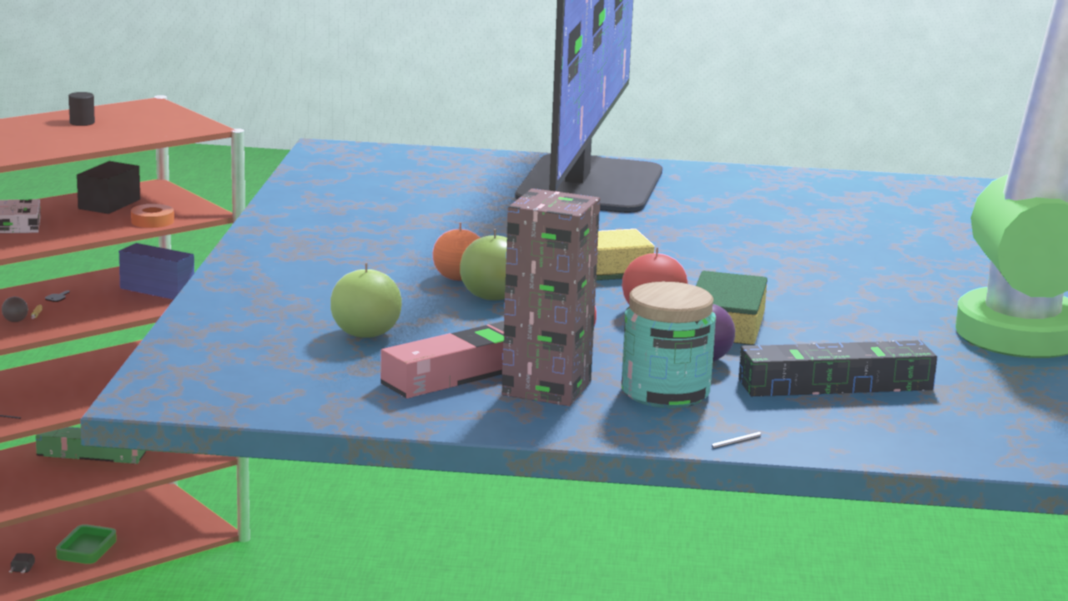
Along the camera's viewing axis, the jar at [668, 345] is 6.2 ft out.
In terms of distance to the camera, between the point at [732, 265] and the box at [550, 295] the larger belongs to the point at [732, 265].
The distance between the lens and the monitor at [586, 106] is 8.1 ft.
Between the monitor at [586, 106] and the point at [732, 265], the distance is 1.0 ft.
